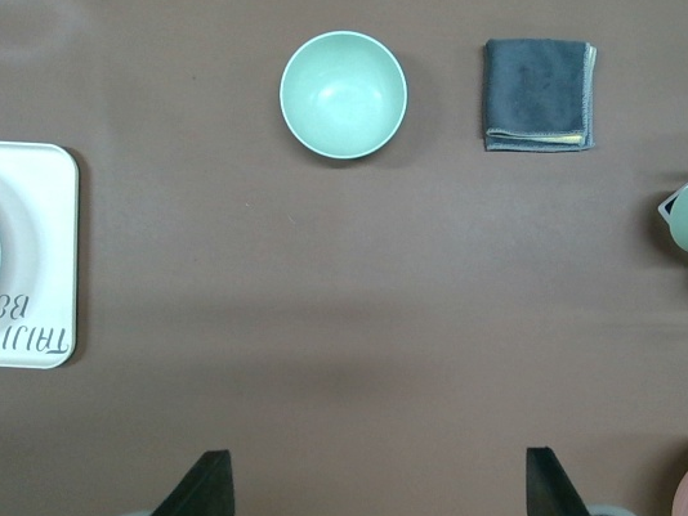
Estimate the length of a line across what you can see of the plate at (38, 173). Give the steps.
True span: about 26.7 cm
Edge pixels: (38, 143), (38, 367)
Span in the image = 367 - 143 = 224 px
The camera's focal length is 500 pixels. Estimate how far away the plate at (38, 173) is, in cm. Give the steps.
Distance from the camera = focal length * true span / span in the image = 500 * 26.7 / 224 = 59.6 cm
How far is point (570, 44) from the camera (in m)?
0.562
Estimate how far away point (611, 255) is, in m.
0.583
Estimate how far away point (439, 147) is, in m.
0.581
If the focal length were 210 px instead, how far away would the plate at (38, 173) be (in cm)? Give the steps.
Distance from the camera = focal length * true span / span in the image = 210 * 26.7 / 224 = 25.0 cm
